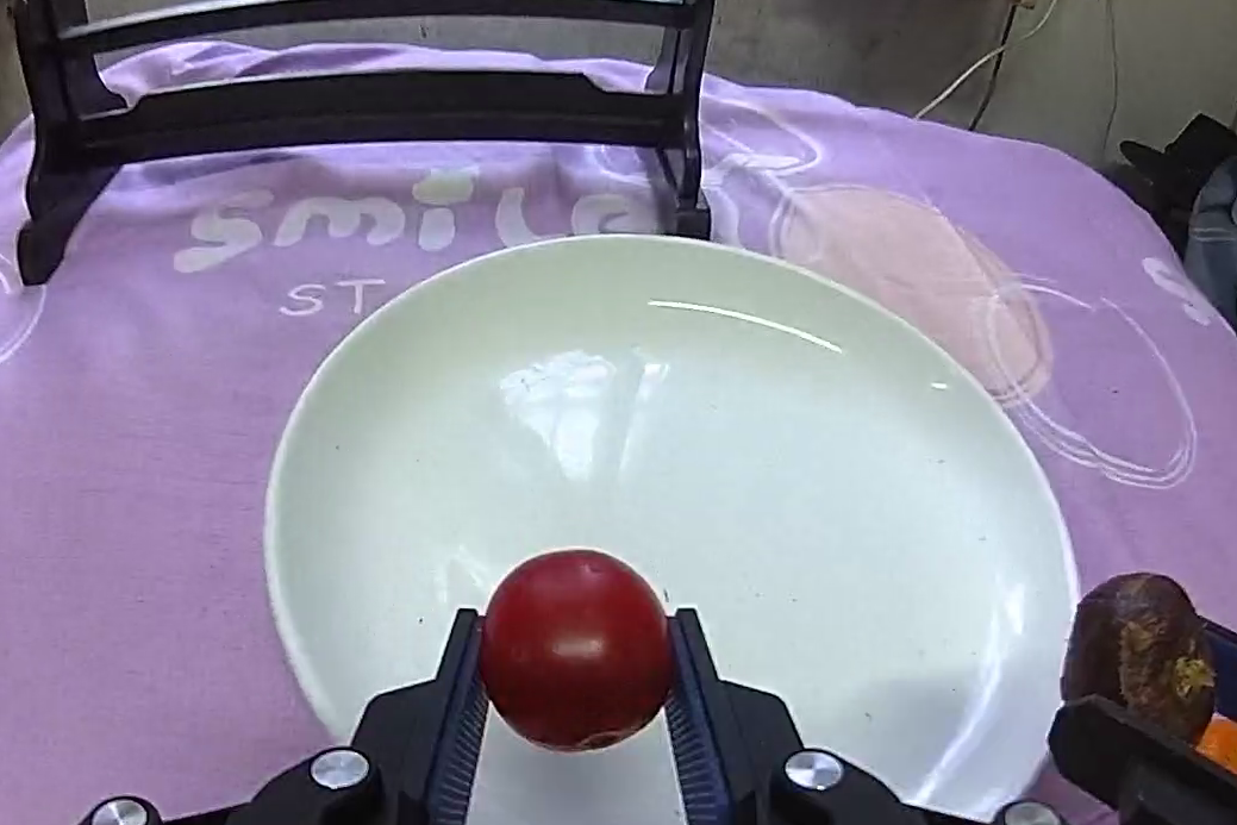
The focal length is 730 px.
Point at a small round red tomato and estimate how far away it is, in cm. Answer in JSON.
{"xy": [573, 649], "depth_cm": 10.2}
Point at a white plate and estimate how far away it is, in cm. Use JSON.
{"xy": [732, 424], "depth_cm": 26.4}
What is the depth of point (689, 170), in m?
0.33
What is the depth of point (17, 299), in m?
0.29
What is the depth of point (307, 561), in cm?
18.9
